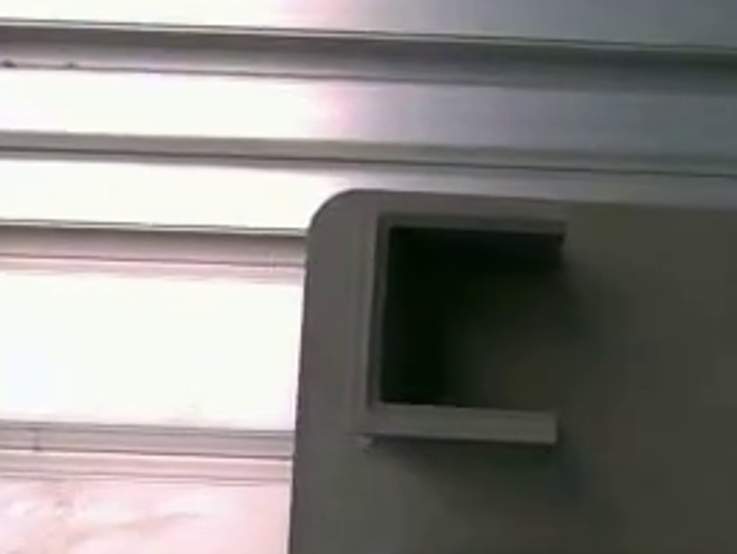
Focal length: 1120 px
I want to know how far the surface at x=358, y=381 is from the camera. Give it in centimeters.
Looks like 17.3 centimetres.

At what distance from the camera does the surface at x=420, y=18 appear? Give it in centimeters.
23.0 centimetres.

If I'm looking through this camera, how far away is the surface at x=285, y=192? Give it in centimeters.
Estimated at 22.8 centimetres.

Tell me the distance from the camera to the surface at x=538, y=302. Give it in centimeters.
21.2 centimetres from the camera.

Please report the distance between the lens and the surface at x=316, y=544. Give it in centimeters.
About 20.9 centimetres from the camera.

